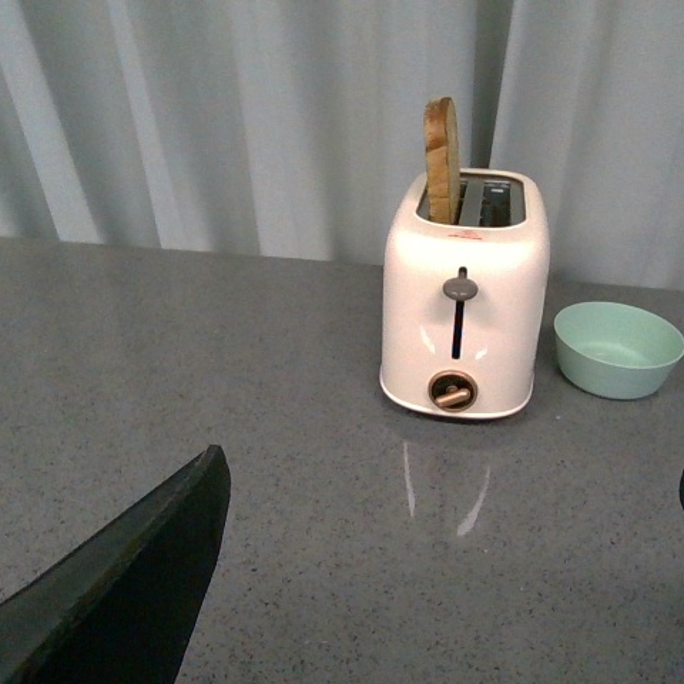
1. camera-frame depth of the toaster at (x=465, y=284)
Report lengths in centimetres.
About 38.8 cm
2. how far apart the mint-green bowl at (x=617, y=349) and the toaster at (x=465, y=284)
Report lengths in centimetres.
About 26.5 cm
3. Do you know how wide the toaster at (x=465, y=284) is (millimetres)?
About 119 mm
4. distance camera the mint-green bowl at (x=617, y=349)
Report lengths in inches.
About 22.8 in
